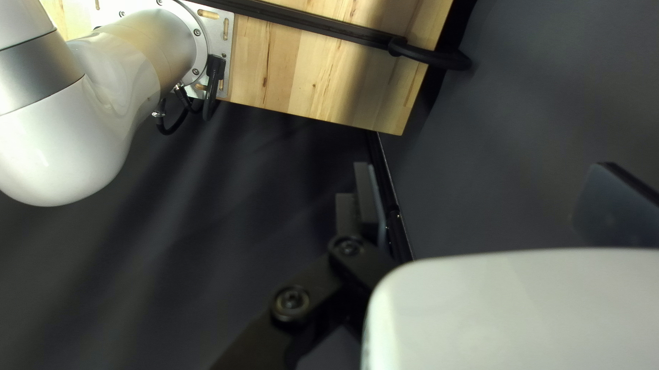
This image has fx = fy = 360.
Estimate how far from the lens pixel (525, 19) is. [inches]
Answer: 18.3 in
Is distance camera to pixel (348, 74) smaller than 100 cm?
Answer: yes
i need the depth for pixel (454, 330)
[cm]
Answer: 6.5 cm
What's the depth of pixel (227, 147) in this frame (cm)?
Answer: 80.7 cm
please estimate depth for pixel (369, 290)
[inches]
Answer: 3.6 in
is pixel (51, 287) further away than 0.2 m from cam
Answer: yes
